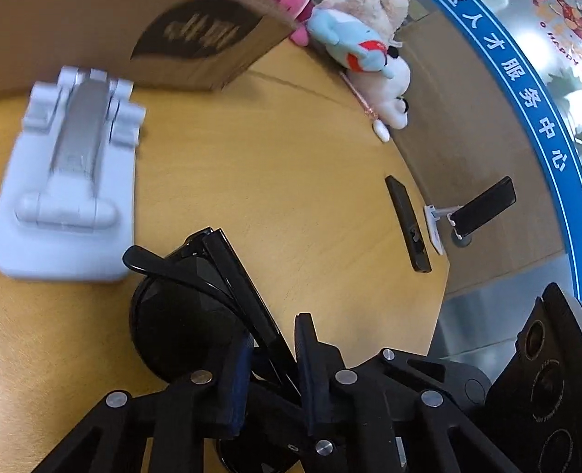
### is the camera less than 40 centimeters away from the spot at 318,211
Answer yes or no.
yes

